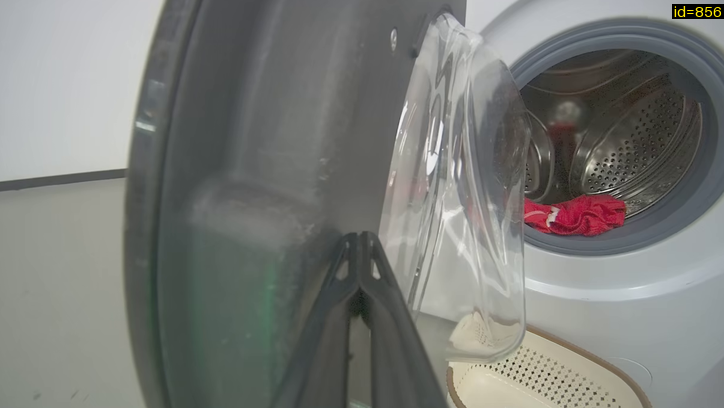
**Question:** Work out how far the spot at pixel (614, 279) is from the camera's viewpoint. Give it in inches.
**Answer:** 18.0

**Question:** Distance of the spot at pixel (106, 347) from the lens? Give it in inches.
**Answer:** 24.3

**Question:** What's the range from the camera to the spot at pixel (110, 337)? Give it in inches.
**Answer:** 25.3

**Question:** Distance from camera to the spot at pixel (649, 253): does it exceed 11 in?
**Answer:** Yes

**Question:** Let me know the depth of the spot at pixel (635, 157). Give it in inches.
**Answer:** 24.0

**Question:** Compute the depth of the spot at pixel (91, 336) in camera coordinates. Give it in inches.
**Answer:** 25.3

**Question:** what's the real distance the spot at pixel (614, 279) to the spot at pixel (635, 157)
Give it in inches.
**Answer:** 13.0

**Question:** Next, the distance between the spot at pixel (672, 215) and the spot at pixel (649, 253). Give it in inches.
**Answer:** 2.6

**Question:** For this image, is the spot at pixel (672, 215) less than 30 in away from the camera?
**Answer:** Yes

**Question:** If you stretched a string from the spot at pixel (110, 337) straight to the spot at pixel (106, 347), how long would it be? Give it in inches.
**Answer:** 1.1

